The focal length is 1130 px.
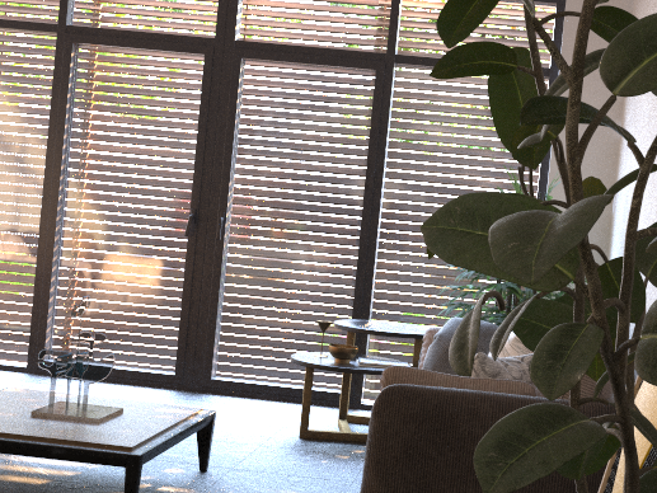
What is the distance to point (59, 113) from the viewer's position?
7982mm

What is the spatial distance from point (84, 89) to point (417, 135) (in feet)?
7.69

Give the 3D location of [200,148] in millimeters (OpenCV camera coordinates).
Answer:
(-867, -672, 7821)

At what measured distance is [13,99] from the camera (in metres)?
8.12

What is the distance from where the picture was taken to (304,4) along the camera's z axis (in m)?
7.77

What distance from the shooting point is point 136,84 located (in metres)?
7.97

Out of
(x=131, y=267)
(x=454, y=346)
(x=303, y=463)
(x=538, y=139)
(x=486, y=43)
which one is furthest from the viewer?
(x=131, y=267)

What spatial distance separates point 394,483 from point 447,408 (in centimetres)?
34

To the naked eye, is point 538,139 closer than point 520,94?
Yes

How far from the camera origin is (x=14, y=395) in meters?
5.41

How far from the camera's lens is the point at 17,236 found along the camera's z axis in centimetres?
812

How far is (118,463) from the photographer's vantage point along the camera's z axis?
175 inches

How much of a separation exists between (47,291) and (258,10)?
2422 millimetres

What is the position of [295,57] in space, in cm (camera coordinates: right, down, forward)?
(-22, -128, 771)

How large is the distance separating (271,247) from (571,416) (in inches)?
265

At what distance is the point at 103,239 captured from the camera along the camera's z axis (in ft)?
26.3

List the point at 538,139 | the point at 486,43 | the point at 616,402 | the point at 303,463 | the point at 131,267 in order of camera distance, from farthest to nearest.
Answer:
the point at 131,267
the point at 303,463
the point at 486,43
the point at 538,139
the point at 616,402

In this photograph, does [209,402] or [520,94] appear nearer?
[520,94]

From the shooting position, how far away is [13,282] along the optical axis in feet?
26.7

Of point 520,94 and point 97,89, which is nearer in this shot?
point 520,94

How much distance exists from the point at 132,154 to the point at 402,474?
14.5ft

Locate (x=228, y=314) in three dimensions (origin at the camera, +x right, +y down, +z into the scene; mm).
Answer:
(-685, 470, 7878)

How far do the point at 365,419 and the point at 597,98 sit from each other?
2583mm
